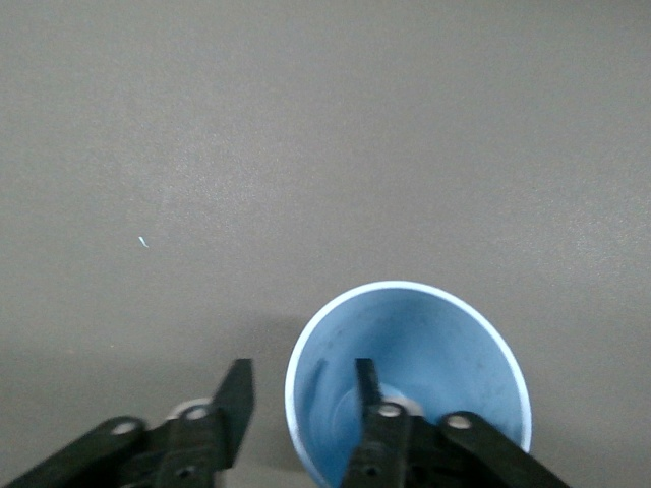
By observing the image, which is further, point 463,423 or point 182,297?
point 182,297

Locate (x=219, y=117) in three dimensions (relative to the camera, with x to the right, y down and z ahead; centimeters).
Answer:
(-7.0, -8.4, 25.2)

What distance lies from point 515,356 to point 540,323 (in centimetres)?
2.5

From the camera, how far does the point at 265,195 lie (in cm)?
24.4

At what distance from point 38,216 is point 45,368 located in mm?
94

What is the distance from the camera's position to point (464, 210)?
0.240 m

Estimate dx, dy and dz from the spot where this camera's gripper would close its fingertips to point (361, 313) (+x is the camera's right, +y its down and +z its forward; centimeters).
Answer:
(2.3, -3.6, -0.8)

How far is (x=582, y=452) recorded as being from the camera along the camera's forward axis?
0.723ft

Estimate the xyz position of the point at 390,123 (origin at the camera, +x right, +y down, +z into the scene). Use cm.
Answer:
(3.9, -7.9, 24.9)

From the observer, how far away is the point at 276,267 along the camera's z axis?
0.781ft

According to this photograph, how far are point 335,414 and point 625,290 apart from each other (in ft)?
0.611

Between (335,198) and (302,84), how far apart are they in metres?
0.078

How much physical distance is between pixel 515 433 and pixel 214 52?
26.7 centimetres

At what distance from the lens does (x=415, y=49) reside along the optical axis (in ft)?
0.836

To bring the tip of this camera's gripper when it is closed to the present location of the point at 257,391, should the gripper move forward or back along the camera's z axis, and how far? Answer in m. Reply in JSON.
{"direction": "forward", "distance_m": 0.064}

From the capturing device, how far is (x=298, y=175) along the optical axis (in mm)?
246

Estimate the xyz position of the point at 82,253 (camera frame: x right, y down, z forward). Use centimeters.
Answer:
(-15.2, 0.3, 24.1)

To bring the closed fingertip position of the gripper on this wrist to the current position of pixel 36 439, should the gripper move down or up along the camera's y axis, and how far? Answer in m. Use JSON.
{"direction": "down", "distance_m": 0.049}

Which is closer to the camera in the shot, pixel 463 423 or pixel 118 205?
pixel 463 423

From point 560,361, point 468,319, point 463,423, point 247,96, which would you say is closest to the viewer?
point 463,423

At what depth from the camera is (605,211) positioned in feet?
0.783

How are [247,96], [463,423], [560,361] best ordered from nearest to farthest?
[463,423] < [560,361] < [247,96]

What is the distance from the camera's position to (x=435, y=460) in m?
0.105

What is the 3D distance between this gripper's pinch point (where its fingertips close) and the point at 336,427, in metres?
0.046

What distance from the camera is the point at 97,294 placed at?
0.781 ft

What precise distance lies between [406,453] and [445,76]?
0.231 m

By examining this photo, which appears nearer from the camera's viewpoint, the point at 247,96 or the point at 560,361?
the point at 560,361
